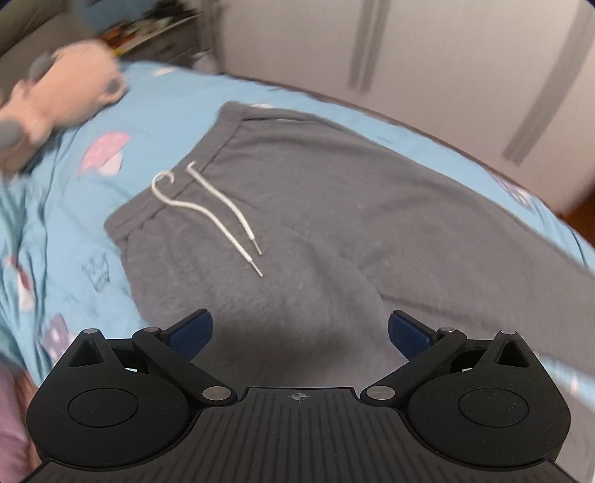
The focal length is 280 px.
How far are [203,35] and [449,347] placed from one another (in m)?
1.632

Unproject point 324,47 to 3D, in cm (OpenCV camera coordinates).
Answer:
(9.7, -90.7, 101.4)

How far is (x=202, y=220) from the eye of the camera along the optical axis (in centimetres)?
34.7

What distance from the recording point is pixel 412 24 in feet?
2.443

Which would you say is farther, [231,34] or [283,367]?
[231,34]

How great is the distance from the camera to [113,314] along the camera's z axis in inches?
11.04

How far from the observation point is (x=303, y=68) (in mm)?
1158

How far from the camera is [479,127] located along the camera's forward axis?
3.157 feet

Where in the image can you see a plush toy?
[63, 97]

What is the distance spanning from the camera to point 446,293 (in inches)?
12.65

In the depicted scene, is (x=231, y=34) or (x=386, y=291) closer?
(x=386, y=291)

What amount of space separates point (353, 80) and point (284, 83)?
0.385 m

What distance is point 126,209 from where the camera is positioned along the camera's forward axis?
33.6 centimetres

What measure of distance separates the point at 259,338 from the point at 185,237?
158 mm

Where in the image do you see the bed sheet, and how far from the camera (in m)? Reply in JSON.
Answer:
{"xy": [149, 112], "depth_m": 0.475}

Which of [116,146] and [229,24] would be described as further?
[229,24]

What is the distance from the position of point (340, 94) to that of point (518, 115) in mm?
859

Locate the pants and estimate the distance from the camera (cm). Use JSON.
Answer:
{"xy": [335, 208], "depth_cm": 37.0}

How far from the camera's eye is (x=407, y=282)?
329 mm

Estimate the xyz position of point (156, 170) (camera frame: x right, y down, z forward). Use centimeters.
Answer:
(-24.1, -12.6, 39.6)
